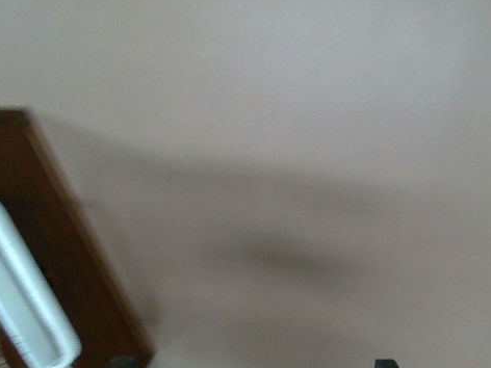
What's the forward offset of the white bar handle at (x=14, y=288) from the fingertips along the tool axis, in cm? Leave out the unit.

20.5

sideways offset the white bar handle at (x=14, y=288) vs gripper
(Unit: cm) Leave out the unit. Positive means right.

-23.7

